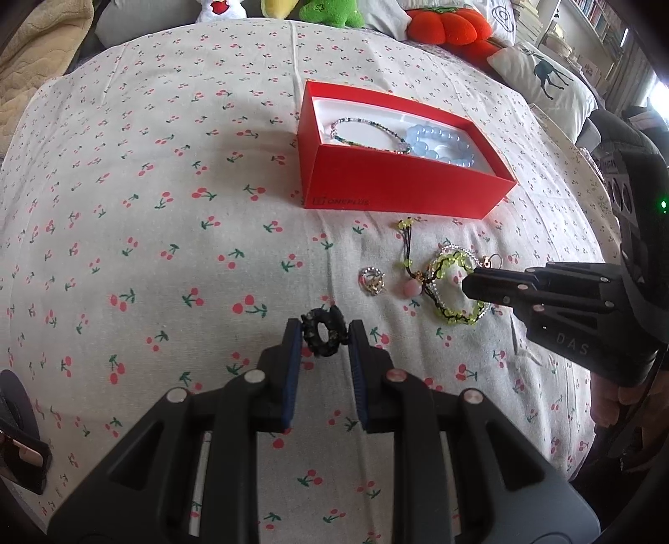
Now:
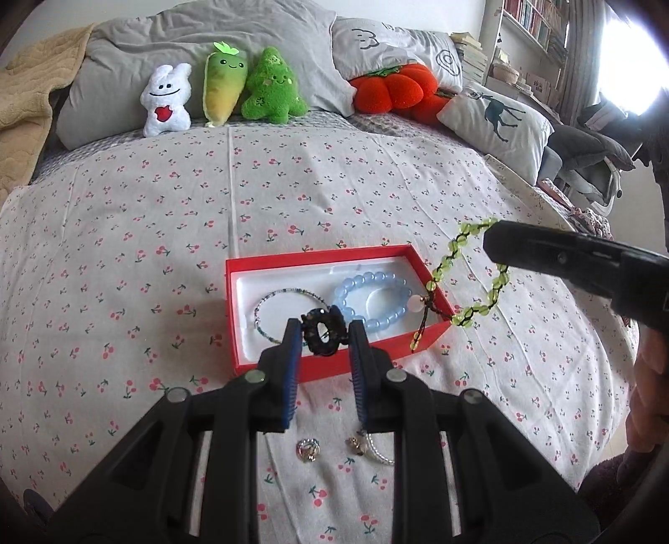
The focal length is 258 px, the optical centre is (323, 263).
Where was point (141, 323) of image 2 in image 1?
[192, 143]
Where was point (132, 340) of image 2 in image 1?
[179, 156]
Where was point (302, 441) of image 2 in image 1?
[365, 268]
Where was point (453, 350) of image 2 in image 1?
[505, 228]
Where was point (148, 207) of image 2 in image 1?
[206, 68]
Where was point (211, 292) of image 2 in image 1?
[275, 123]
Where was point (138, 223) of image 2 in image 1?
[195, 78]
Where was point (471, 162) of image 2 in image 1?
[517, 102]
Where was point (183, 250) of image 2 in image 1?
[246, 93]
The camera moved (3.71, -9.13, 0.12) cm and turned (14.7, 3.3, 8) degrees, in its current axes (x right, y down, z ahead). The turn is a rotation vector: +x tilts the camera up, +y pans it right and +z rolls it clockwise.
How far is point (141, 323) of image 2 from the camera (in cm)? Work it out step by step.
Match in image 1: (192, 143)
Lens distortion: too large to triangulate
Depth by eye ~ 19.0 cm
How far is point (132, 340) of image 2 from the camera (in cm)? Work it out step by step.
Match in image 1: (179, 156)
Lens distortion: too large to triangulate
Depth by eye ~ 17.7 cm
